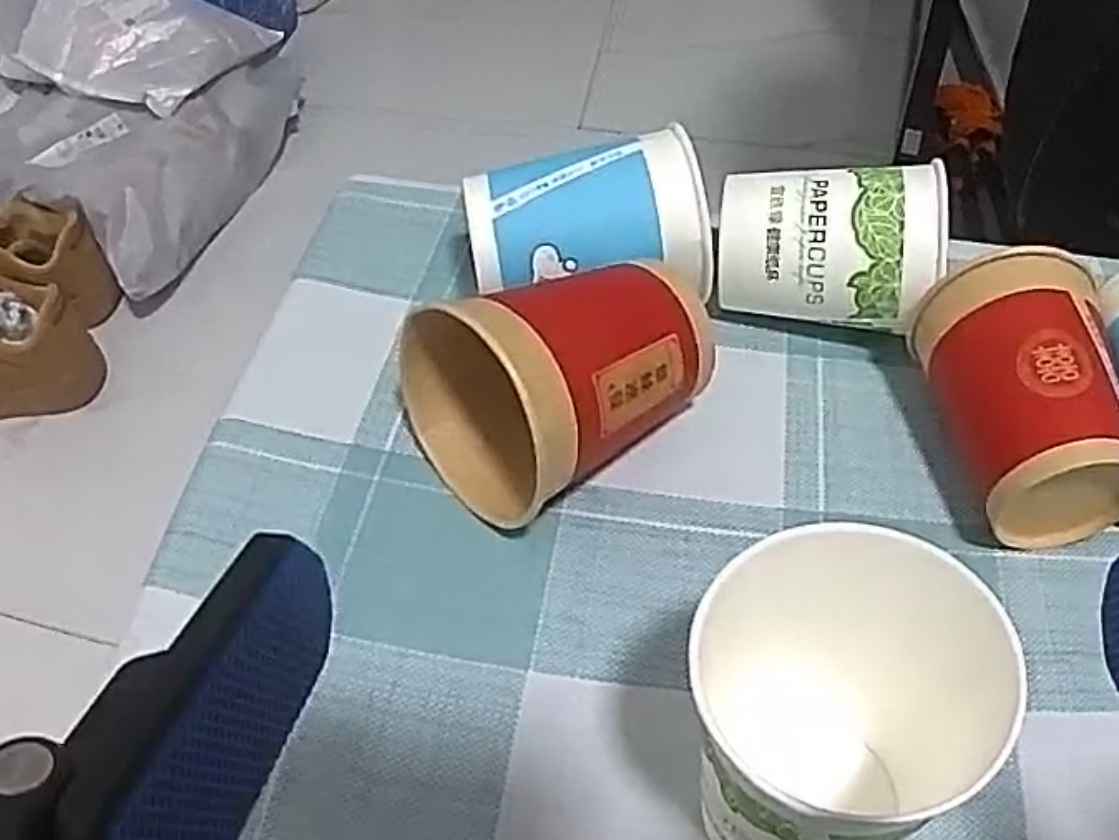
Question: Imagine showing someone this image flipped left-to-right; which object would they see farther left, the white-and-green paper cup seen at (857, 711) or the red cup seen at (558, 387)?
Answer: the white-and-green paper cup

Question: Sweeping the red cup seen at (558, 387) farther from the white-and-green paper cup seen at (857, 711): fingers go on which side of the red cup seen at (558, 387), left or right, in the camera view?
Answer: right

Question: Discarding the one that sits higher in the picture, which of the white-and-green paper cup seen at (857, 711) or the red cup seen at (558, 387) is kept?
Answer: the white-and-green paper cup

